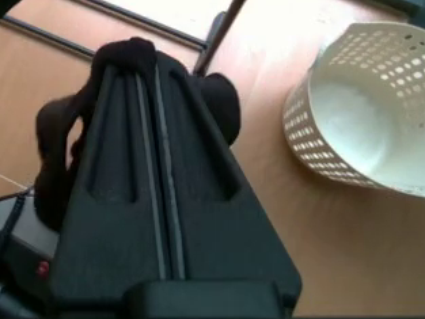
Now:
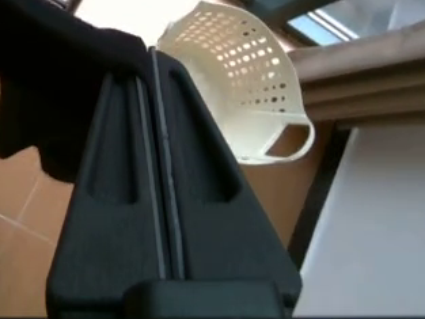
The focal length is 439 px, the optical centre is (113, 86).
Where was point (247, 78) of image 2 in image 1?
[423, 96]
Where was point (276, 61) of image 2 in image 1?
out of view
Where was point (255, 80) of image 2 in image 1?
out of view
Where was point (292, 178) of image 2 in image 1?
out of view
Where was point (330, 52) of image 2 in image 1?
out of view
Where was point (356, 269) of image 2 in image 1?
out of view
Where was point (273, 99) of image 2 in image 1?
out of view
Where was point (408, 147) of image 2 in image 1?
out of view
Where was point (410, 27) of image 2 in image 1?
out of view
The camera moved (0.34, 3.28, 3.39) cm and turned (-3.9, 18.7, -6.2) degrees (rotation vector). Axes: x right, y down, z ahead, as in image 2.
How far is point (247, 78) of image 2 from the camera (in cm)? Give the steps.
Same point in image 1: (423, 96)
Lens distortion: too large to triangulate
Depth ≈ 127.6 cm
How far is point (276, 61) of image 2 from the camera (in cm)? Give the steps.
Same point in image 1: out of view, so can't triangulate
Depth ≈ 117.2 cm
